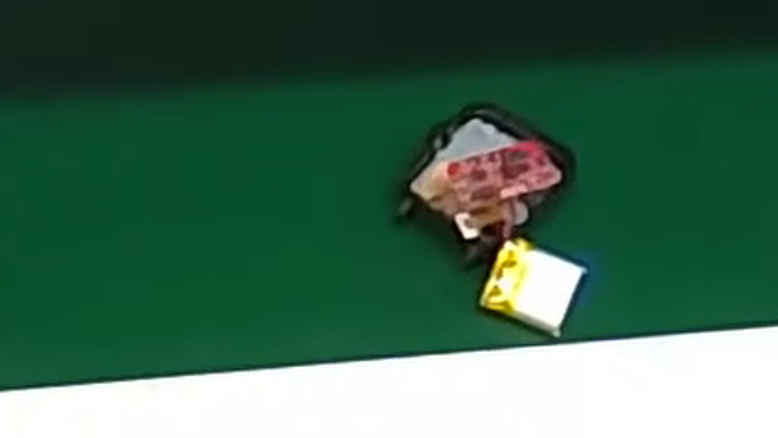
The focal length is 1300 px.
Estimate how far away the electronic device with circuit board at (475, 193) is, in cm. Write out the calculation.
Edges: (547, 136), (468, 260)
Physical span ≈ 4.0 cm
Span in the image = √((547 − 468)² + (260 − 136)²) = 147 px
Distance = focal length × physical span ÷ span in the image = 1300 × 4.0 ÷ 147 = 35.4 cm
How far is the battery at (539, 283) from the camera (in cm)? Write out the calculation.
Edges: (489, 270), (573, 306)
Physical span ≈ 2.4 cm
Span in the image = √((573 − 489)² + (306 − 270)²) = 91 px
Distance = focal length × physical span ÷ span in the image = 1300 × 2.4 ÷ 91 = 34.3 cm
